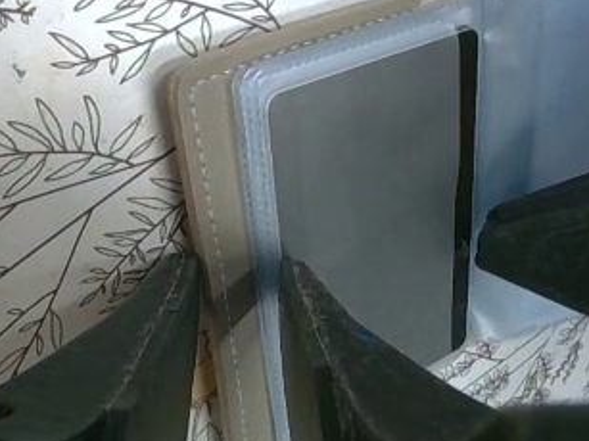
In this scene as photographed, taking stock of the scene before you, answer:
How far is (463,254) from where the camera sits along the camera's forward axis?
18.6 centimetres

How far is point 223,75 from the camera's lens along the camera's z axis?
0.131 m

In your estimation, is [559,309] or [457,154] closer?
[457,154]

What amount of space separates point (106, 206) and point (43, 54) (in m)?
0.031

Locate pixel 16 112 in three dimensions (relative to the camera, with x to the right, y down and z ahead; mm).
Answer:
(-45, -18, 118)

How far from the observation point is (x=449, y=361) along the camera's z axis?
0.219 metres

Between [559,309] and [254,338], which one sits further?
[559,309]

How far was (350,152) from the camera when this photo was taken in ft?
0.499

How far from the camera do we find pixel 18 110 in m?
0.119

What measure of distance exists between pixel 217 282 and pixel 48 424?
0.272 ft

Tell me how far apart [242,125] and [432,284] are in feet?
0.236

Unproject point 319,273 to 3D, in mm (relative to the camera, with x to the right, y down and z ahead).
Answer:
(5, 11, 161)

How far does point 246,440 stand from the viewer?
0.568 feet

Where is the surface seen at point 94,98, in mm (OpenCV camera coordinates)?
(-34, -21, 125)

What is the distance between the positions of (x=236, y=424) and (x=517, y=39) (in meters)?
0.105

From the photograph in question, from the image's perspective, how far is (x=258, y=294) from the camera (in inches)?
6.12

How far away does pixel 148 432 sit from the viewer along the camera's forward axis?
0.091 m

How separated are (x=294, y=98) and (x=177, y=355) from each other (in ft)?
0.168

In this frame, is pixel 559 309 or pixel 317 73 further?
pixel 559 309

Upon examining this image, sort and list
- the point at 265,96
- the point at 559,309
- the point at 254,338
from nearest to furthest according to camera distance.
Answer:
1. the point at 265,96
2. the point at 254,338
3. the point at 559,309

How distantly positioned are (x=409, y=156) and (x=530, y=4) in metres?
0.042

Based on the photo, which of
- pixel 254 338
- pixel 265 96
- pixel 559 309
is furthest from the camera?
pixel 559 309

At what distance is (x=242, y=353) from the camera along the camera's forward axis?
6.33 inches
